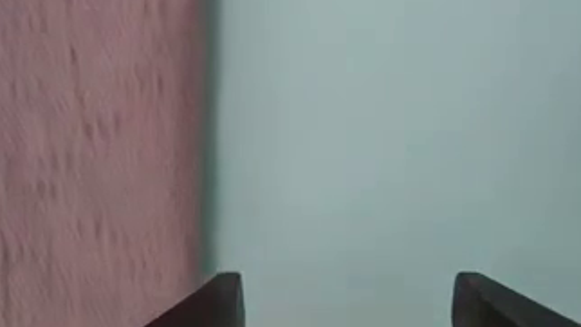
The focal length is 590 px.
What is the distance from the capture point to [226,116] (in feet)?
0.52

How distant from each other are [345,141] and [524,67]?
0.149 ft

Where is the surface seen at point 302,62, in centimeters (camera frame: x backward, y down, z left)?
(-15.3, -2.6, -0.3)

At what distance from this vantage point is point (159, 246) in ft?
0.53

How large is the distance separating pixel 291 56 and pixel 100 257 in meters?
0.08

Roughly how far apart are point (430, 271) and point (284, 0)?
0.258ft

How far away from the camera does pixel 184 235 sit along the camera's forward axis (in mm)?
161

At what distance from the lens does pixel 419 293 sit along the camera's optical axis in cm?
14.3

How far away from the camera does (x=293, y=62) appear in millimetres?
154

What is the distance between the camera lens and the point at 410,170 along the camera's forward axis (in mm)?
144

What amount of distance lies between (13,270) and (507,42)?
0.14 m

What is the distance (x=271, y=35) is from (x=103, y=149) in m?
0.06

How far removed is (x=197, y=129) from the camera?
0.16m

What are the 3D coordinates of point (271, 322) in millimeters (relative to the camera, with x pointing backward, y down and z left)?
(-154, 43, 5)

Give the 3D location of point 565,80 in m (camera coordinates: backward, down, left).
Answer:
(-0.134, -0.019, -0.063)

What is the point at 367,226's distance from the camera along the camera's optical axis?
5.81 inches

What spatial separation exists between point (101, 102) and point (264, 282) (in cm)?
6.7

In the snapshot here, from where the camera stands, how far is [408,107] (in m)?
0.14
